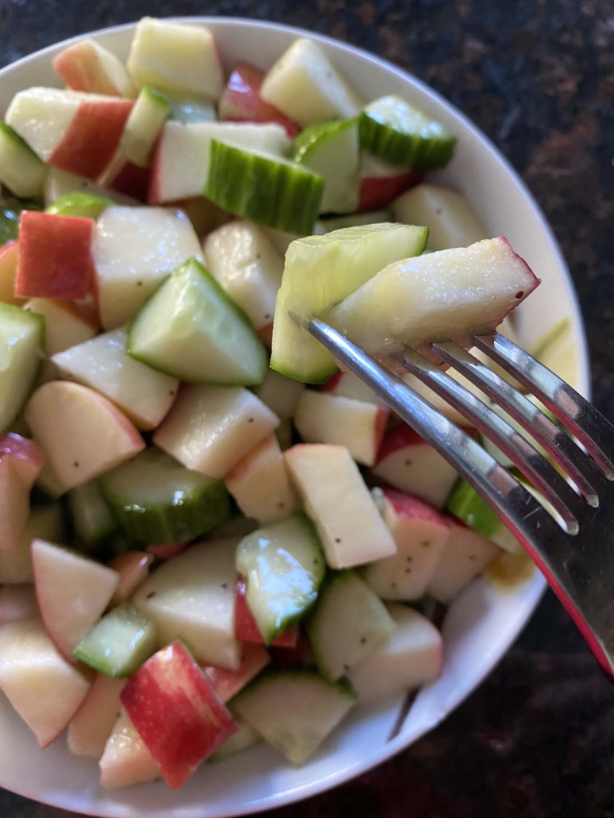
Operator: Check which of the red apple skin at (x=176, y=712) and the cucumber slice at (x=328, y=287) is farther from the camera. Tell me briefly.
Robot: The red apple skin is farther.
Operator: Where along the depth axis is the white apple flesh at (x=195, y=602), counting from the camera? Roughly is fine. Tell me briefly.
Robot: Around 6 inches.
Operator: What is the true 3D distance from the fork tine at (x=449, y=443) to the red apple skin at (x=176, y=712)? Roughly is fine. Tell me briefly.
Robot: Looks like 3 inches.
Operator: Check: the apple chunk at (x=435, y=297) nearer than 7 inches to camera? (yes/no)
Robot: Yes
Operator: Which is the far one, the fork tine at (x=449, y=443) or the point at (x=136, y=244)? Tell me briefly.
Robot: Farther: the point at (x=136, y=244)
